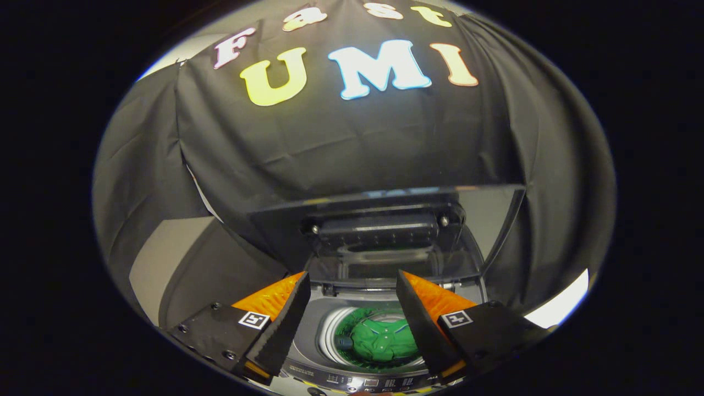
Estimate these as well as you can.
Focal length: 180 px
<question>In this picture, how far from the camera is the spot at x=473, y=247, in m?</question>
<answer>I'd estimate 0.22 m.</answer>
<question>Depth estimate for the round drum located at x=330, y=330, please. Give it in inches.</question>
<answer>Looks like 12 in.</answer>
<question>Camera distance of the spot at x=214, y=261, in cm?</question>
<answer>It's about 22 cm away.</answer>
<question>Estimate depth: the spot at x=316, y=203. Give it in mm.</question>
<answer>Roughly 199 mm from the viewpoint.</answer>
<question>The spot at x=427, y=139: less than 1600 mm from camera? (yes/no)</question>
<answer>Yes.</answer>
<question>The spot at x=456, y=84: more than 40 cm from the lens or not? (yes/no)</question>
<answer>Yes.</answer>
